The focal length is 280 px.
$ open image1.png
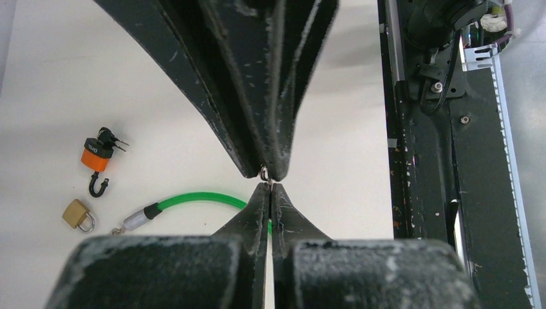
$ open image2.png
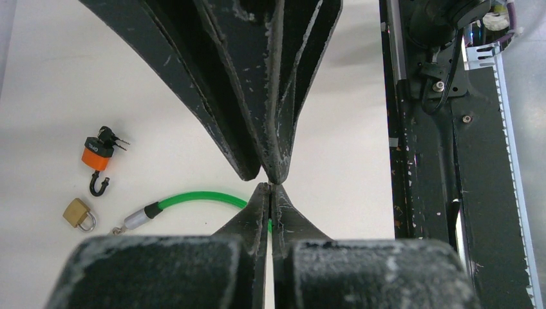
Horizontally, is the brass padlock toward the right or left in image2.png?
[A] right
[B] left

B

